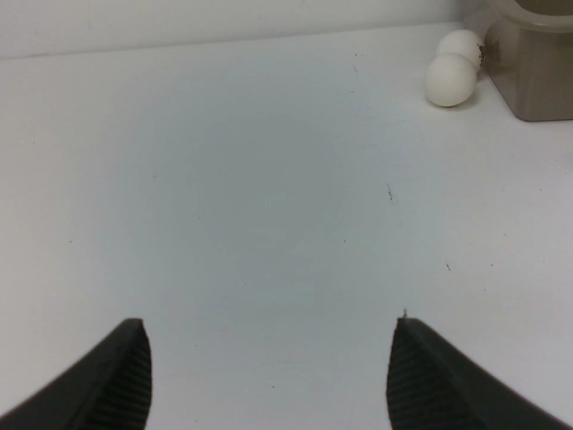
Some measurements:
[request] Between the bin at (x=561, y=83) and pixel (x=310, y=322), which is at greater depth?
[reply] The bin at (x=561, y=83).
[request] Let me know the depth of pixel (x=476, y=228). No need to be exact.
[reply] Approx. 13 in.
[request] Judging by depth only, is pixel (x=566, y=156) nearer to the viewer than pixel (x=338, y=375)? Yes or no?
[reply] No.
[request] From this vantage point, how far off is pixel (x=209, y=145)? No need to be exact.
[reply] Approx. 16 in.
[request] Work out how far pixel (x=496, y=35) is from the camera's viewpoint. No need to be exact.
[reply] Approx. 16 in.
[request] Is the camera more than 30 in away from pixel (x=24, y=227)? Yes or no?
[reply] No.
